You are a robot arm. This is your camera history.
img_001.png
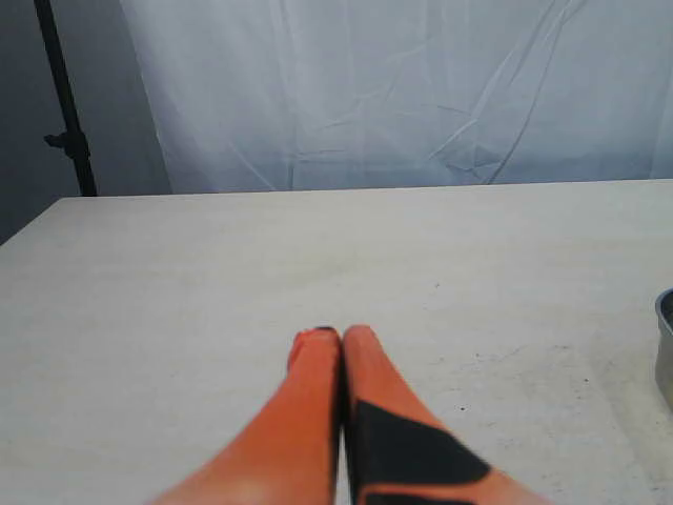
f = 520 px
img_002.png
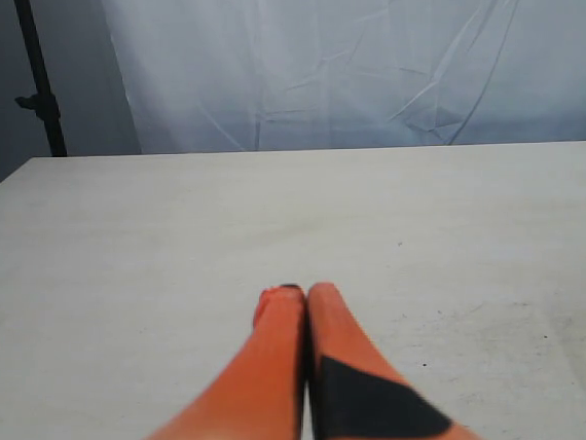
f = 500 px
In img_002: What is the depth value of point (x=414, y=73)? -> 68.2 centimetres
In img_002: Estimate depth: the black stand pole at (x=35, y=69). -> 69.3 centimetres
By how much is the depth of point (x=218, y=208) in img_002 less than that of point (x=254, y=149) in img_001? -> 16.5 centimetres
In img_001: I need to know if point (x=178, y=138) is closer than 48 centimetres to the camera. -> no
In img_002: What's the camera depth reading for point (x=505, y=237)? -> 48.8 centimetres
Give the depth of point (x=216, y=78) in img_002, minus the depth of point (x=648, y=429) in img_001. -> 36.9 centimetres
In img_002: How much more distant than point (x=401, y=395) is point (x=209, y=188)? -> 54.2 centimetres
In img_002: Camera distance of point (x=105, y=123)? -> 77.1 centimetres
